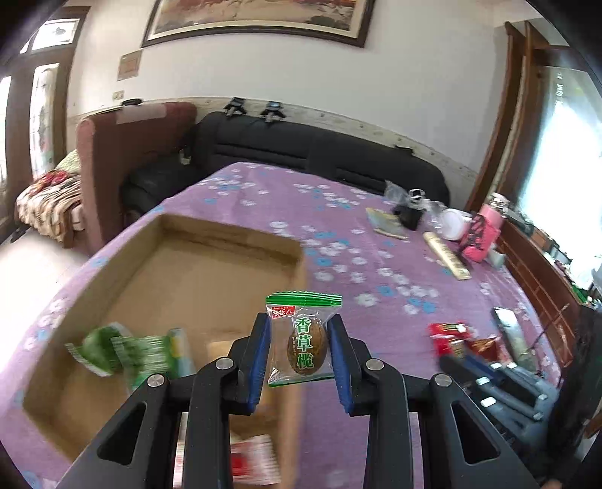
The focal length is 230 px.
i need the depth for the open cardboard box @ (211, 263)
Around 276 mm.

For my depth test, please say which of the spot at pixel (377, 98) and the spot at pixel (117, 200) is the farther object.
The spot at pixel (377, 98).

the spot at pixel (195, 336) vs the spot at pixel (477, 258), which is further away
The spot at pixel (477, 258).

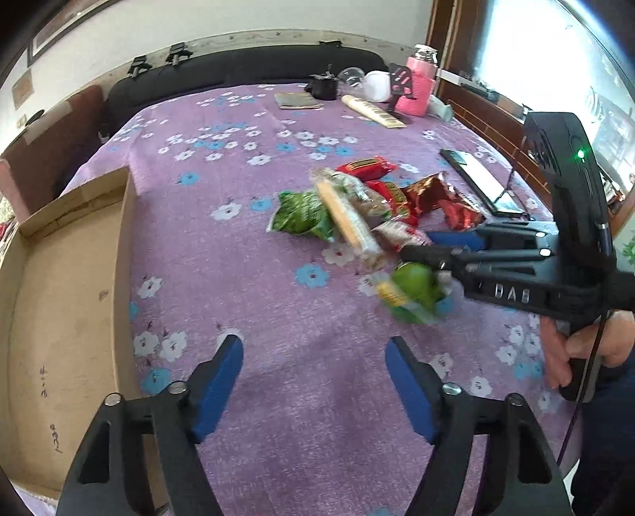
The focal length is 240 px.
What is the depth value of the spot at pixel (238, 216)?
Around 206 mm.

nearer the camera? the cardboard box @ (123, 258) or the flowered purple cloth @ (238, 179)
The cardboard box.

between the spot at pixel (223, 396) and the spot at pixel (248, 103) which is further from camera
The spot at pixel (248, 103).

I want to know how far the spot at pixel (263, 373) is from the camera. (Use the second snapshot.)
Around 132 mm.

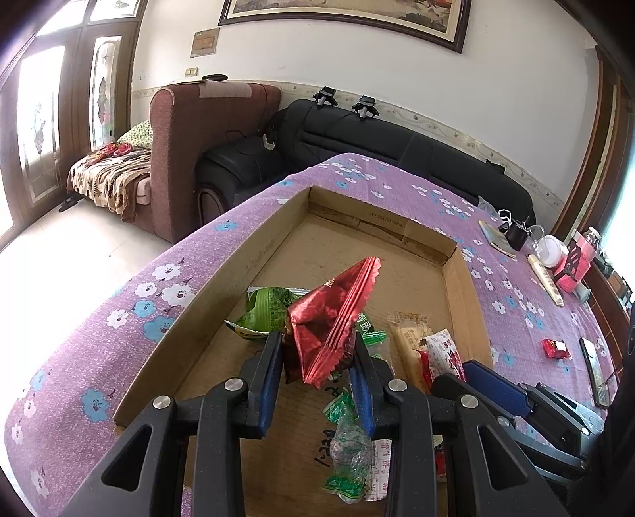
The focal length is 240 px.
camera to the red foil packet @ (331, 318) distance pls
Around 92 mm.

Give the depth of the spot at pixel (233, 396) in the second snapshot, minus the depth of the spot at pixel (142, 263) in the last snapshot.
-1022 mm.

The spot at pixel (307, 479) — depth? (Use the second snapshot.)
Around 97 mm.

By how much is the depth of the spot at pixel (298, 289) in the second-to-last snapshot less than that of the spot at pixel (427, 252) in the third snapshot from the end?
273 mm.

